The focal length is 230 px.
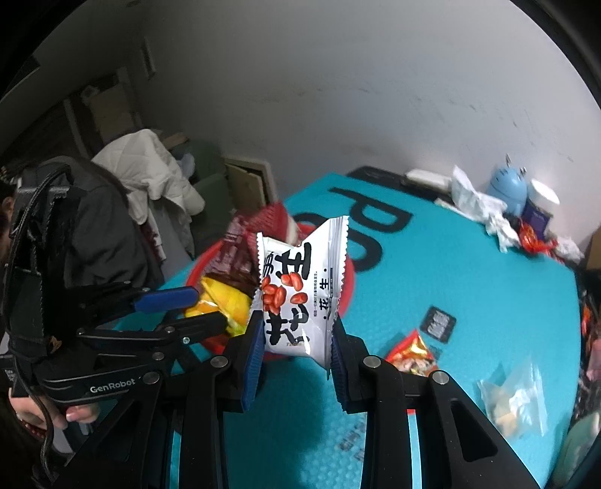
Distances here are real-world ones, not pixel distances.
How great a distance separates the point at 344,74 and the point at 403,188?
12.57 inches

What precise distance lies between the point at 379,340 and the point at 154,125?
272.9 cm

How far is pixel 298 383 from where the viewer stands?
0.656 feet

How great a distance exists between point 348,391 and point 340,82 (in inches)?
24.36

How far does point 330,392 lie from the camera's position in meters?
0.189

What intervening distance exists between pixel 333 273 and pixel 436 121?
0.464m

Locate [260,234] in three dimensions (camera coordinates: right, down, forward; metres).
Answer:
(-0.020, -0.012, 0.128)

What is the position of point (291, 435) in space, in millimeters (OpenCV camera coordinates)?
(-4, 159, 162)

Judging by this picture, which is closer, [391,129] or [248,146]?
[391,129]

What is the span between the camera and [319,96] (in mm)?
518

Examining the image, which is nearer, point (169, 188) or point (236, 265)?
point (236, 265)

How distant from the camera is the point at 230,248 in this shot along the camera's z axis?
0.825 feet

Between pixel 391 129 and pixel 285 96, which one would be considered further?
pixel 285 96

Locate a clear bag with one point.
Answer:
[515, 399]

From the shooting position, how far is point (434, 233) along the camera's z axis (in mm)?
316

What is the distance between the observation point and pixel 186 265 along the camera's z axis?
0.729 meters

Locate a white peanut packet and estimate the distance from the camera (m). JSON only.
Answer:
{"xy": [301, 286], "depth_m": 0.112}

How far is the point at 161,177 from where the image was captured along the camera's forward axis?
0.542 m

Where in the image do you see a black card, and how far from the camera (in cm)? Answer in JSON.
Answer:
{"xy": [438, 324], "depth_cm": 21.5}

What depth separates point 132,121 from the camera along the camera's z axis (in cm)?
198.6

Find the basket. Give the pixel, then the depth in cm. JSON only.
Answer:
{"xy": [349, 286], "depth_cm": 20.6}

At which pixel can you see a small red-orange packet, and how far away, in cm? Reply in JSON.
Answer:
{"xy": [411, 356], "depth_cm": 17.9}
